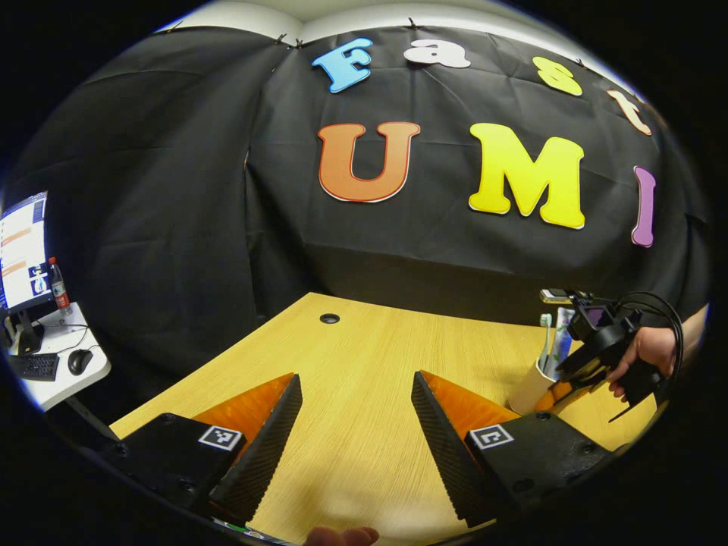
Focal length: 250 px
Comparing the point at (229, 376) with the wooden table at (363, 356), the nearer to the camera is the point at (229, 376).
In this photo, of the point at (385, 271) and the cup at (528, 388), the more distant one is the point at (385, 271).
Looking through the camera, the point at (433, 101) is about 19.6 inches away.
As far as I can tell, the point at (471, 280) is 23.5 inches from the camera.
